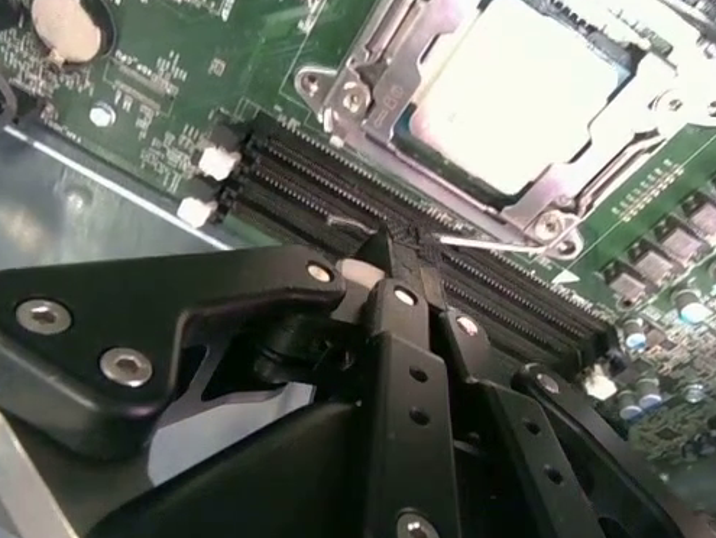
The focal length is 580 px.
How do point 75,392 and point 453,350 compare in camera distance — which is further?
point 453,350

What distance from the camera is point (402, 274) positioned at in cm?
13.3

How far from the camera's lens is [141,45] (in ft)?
0.547

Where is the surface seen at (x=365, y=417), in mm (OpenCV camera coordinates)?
(1, 21, 82)

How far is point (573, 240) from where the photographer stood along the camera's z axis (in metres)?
0.180

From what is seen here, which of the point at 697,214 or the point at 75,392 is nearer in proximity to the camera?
the point at 75,392

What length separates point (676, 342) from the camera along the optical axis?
0.653 ft

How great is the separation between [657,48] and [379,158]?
7.7 cm

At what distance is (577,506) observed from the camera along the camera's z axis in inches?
3.07

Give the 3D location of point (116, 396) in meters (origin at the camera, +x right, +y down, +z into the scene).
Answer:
(-0.028, 0.015, 0.065)

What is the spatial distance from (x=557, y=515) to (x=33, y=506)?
0.211 feet

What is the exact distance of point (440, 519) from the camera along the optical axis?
0.065 meters

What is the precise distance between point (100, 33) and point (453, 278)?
5.10 inches

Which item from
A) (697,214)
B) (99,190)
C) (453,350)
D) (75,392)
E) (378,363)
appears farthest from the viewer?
(99,190)

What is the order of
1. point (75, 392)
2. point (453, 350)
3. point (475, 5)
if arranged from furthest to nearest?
1. point (475, 5)
2. point (453, 350)
3. point (75, 392)

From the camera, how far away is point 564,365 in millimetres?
207

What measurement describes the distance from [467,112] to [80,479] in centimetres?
12.7

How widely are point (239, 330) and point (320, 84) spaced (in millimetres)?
92

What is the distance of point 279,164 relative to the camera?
0.586ft

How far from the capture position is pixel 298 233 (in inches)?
7.70

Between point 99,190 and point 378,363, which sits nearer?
point 378,363

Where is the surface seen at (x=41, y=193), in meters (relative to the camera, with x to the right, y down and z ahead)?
(-0.101, -0.024, 0.183)

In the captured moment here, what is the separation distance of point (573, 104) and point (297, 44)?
75mm
